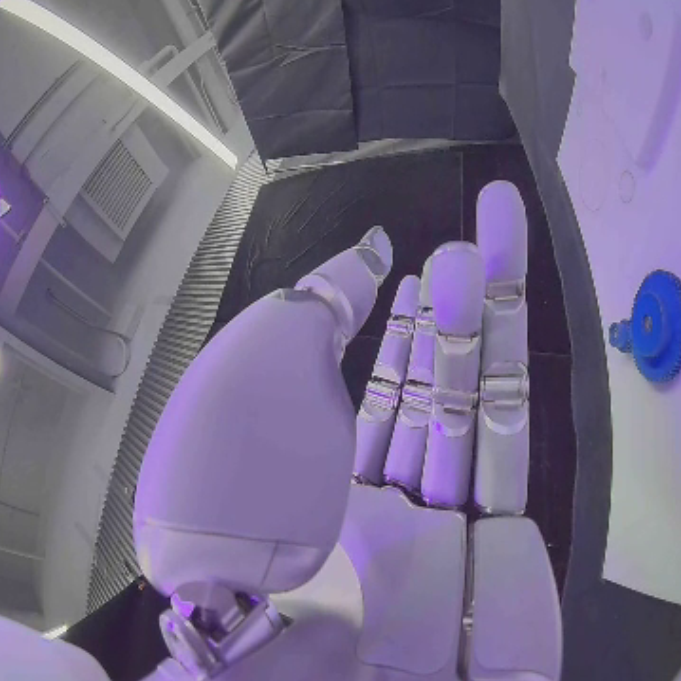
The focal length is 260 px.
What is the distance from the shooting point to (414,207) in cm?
92.1

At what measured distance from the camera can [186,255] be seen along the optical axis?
1.359 m

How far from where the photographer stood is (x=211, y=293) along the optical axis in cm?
113.4

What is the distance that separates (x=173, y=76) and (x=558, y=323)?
8.063 ft

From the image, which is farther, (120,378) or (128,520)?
(120,378)

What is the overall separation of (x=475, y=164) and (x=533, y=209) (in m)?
0.299

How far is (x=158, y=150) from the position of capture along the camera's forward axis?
4.700 feet

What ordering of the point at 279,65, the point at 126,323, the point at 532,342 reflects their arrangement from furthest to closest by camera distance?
the point at 126,323
the point at 279,65
the point at 532,342

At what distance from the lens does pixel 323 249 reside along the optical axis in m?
0.991

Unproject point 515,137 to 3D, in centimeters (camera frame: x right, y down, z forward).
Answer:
(80.1, -73.1, 88.4)

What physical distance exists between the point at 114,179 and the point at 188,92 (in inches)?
45.60

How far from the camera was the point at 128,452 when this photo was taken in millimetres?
915

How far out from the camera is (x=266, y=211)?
4.064 feet

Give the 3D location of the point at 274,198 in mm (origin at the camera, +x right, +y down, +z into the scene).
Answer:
(-351, -607, 1266)

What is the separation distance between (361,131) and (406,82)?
30.3 cm

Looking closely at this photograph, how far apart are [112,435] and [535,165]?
171.1cm

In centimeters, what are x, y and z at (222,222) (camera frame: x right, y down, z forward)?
(-68.8, -55.3, 135.9)

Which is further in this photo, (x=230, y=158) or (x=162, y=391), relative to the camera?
(x=230, y=158)

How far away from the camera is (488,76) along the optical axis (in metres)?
0.741

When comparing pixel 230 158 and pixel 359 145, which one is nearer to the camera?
pixel 359 145

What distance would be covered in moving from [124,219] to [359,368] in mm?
1691

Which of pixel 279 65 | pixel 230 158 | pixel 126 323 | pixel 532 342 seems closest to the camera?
pixel 532 342

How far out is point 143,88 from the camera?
851 mm
